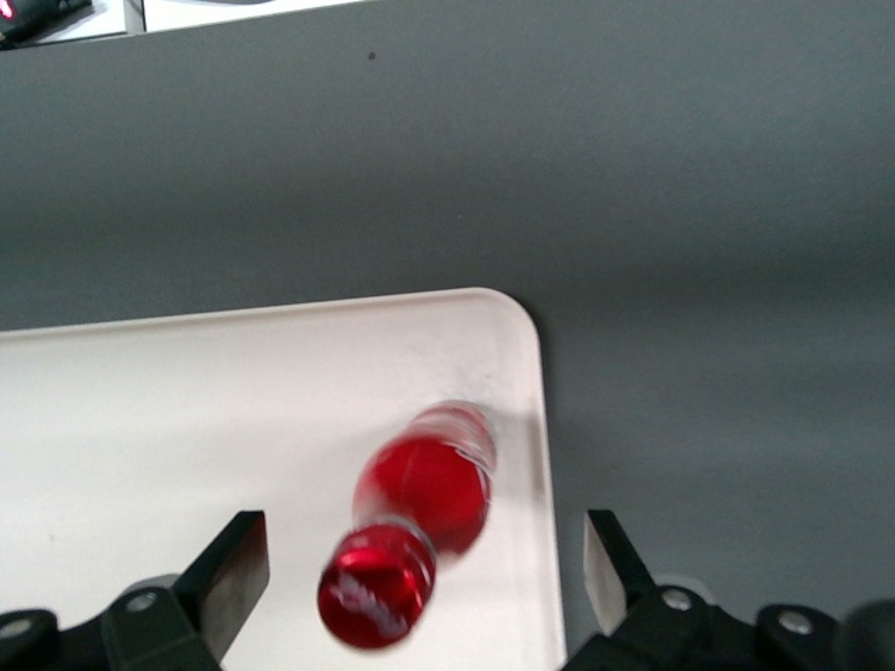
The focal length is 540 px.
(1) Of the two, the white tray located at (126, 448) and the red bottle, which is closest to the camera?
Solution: red bottle
